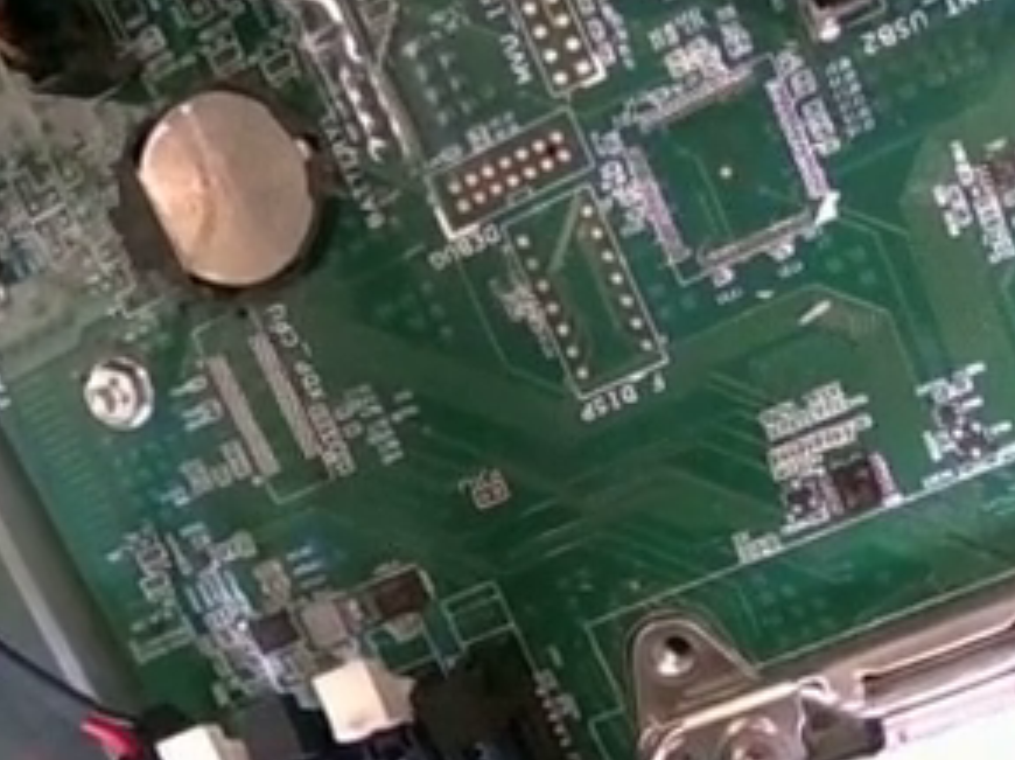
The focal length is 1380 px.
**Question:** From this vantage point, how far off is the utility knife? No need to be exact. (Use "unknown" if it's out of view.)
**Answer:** unknown

**Question:** Where in the image can you see the green motherboard? (Use "unknown" if it's out of view.)
**Answer:** x=852, y=257

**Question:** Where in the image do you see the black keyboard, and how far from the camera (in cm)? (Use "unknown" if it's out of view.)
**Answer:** unknown

**Question:** Estimate how far from the lens the coin battery is. No need to be exact. (Use "unknown" if it's out of view.)
**Answer:** 15 centimetres

